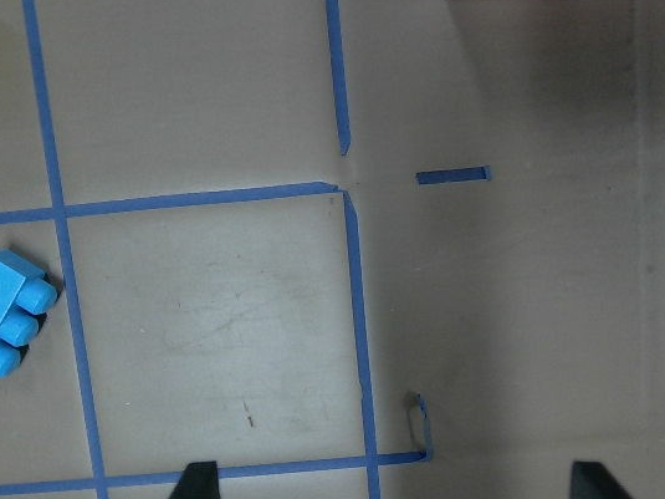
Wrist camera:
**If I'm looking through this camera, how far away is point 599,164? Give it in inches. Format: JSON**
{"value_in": 18.2}

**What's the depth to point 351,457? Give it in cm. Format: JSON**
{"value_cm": 49.9}

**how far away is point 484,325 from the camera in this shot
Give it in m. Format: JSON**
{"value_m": 0.481}

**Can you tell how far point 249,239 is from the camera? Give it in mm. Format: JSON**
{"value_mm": 482}

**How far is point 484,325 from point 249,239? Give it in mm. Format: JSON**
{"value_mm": 210}

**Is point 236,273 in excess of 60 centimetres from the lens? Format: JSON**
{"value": false}

